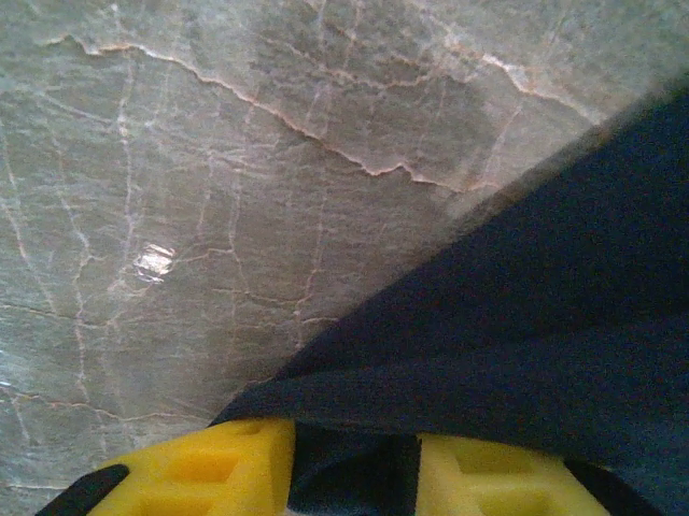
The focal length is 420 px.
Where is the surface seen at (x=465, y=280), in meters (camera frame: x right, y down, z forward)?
(0.024, 0.004, 0.079)

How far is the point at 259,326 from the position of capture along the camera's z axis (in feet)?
0.284

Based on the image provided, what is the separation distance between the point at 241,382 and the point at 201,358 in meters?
0.010

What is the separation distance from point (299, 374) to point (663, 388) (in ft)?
0.209

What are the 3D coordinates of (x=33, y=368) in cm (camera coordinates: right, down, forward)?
(-6.6, 2.4, 9.0)

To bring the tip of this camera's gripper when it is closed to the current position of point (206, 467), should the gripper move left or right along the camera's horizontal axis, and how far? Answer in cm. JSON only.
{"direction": "left", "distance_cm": 2.4}

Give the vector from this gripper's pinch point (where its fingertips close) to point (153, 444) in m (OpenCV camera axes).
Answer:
(-0.045, 0.009, 0.005)

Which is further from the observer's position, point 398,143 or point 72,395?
point 72,395

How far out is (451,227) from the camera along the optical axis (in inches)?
3.08

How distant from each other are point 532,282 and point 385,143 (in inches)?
1.47

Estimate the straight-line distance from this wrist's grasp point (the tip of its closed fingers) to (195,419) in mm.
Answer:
34

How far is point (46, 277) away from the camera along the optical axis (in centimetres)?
8.2

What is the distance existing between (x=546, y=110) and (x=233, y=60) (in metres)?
0.052

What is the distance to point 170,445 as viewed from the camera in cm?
7.1

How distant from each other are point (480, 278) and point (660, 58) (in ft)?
0.149

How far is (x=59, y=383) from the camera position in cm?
9.2

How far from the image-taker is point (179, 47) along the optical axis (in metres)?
0.067

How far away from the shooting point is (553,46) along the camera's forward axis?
67 mm

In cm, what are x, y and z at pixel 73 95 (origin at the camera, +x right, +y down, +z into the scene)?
(-4.4, -2.7, 6.9)

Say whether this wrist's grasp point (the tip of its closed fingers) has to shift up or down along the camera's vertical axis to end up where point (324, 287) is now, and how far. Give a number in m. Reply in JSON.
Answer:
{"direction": "up", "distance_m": 0.029}

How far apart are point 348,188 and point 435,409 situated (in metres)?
0.041

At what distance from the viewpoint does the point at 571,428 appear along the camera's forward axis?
2.57 inches

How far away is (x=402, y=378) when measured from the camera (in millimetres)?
76

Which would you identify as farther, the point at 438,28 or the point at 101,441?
the point at 101,441

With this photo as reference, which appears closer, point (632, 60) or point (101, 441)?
point (632, 60)
